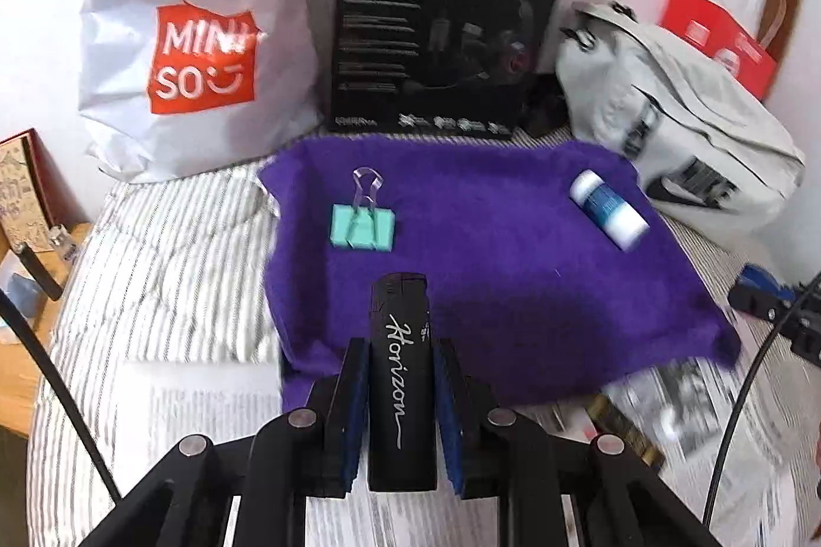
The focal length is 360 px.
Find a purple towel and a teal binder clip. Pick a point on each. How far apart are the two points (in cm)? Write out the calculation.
Purple towel: pixel (547, 314), depth ≈ 23.6 cm
Teal binder clip: pixel (361, 227), depth ≈ 25.0 cm
Offset in the image plane ≈ 14.4 cm
Depth offset = 25.0 − 23.6 = 1.4 cm
Total distance = √(offset in the image plane² + depth offset²) = √(14.4² + 1.4²) = 14.5 cm
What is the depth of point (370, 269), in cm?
24.4
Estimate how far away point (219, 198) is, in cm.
27.8
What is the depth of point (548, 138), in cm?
41.3
